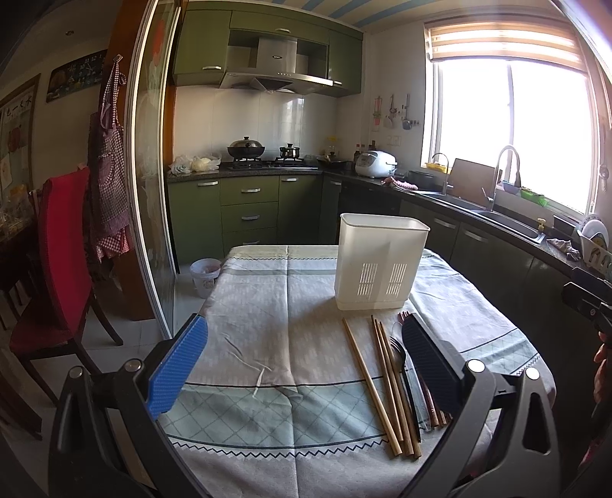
[INFO] the spot at (253, 310) depth value: 0.39 metres
[INFO] closest to lens, the spot at (126, 266) or the spot at (182, 175): the spot at (126, 266)
[INFO] the spot at (407, 108)-the spot at (119, 269) closer to camera: the spot at (119, 269)
[INFO] farther item, the spot at (191, 92) vs the spot at (366, 107): the spot at (366, 107)
